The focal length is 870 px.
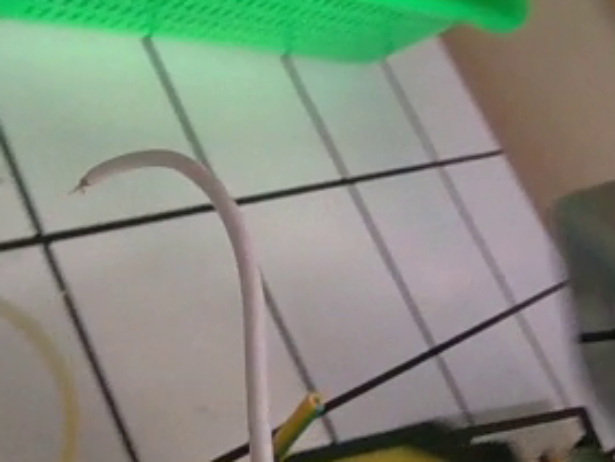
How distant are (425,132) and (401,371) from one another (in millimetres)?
186

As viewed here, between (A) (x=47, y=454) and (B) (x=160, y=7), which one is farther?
(B) (x=160, y=7)

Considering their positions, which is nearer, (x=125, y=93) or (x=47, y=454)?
(x=47, y=454)

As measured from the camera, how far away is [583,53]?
0.65m

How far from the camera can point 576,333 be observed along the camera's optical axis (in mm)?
149

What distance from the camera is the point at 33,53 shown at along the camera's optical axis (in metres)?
0.35

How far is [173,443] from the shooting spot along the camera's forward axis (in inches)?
12.41

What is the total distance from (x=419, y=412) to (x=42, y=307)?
201mm

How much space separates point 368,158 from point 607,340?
36.5cm

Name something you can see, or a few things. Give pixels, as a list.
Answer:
- white strand [250, 327]

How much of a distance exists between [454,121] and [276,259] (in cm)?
23.8

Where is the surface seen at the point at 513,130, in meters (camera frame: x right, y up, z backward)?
(0.159, 0.079, -0.687)

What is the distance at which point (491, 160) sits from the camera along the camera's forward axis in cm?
60.6

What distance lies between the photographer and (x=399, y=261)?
47.1 centimetres

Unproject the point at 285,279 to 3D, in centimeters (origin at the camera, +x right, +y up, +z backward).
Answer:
(-1.1, -2.2, -39.9)

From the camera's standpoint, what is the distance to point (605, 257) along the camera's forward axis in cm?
13.1

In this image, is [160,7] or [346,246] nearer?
[160,7]

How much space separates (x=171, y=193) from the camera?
0.37 metres
